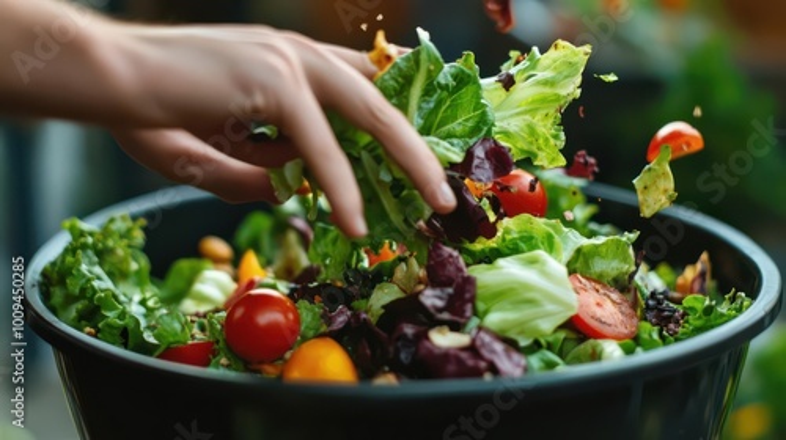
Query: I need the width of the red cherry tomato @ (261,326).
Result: 3.1 centimeters wide.
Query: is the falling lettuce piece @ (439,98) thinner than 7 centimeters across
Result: Yes
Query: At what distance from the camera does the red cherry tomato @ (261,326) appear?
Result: 66.6 centimeters or so.
